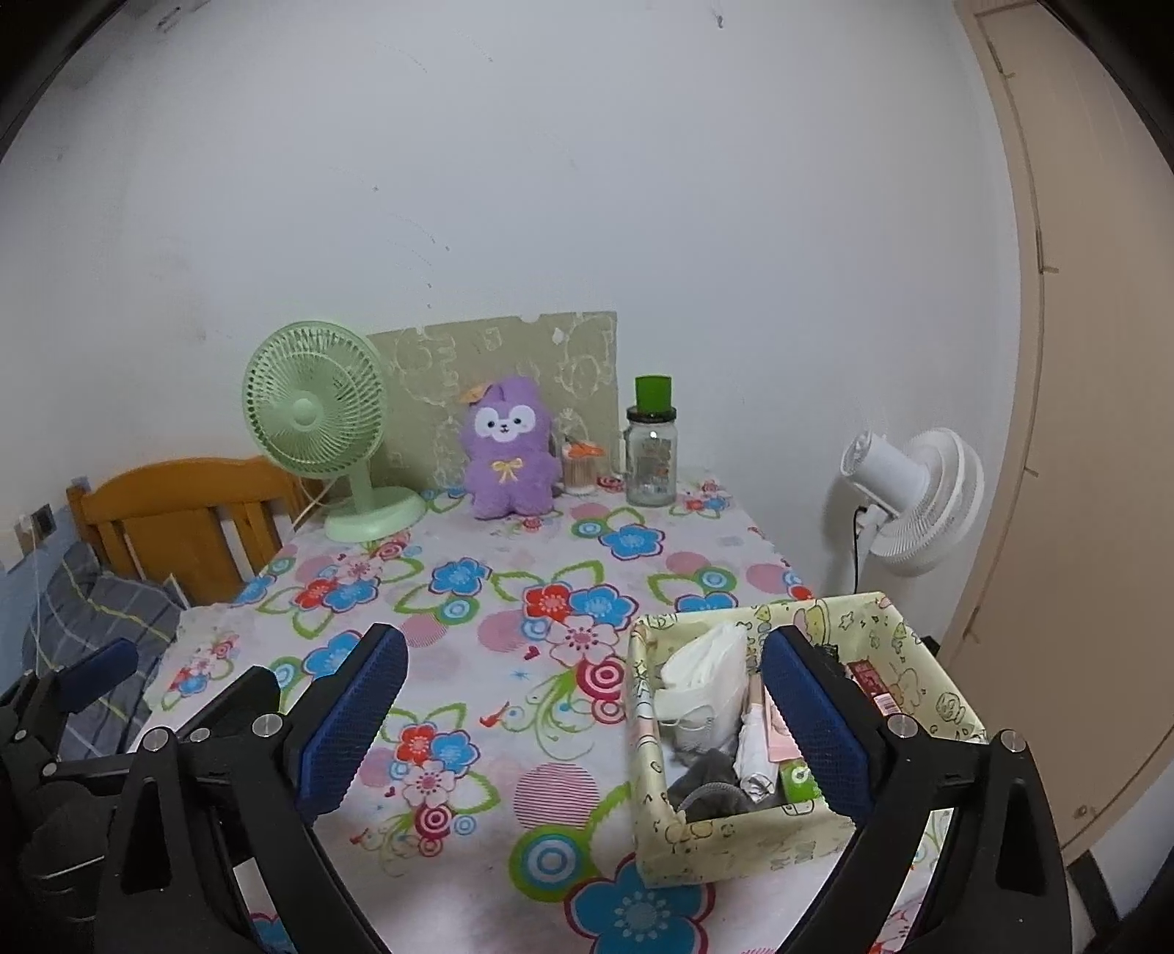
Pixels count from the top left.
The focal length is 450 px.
To get the yellow cartoon-print fabric basket at (674, 853) onto the white floor fan at (923, 492), is the required image direction down or up?
Answer:
up
The white floor fan at (923, 492) is where the yellow cartoon-print fabric basket at (674, 853) has to end up. Which way does it move, left or right?
Answer:
right
is the purple plush toy at (511, 472) left or right of the white floor fan at (923, 492) in this picture?
Answer:
left
Would you say the yellow cartoon-print fabric basket at (674, 853) is closer to the viewer than the purple plush toy at (511, 472), or farther from the viewer?
Answer:
closer
Relative to the photo, should the yellow cartoon-print fabric basket at (674, 853) be pushed down or up so it arrives at the purple plush toy at (511, 472)?
Answer:
up
Can you tell me if the purple plush toy at (511, 472) is narrow enough for a gripper that opens to 2 inches?
Answer:
no
The yellow cartoon-print fabric basket at (674, 853) doesn't move, so does the white floor fan at (923, 492) have to travel farther from the camera or closer to the camera to get to it?
Answer:
closer
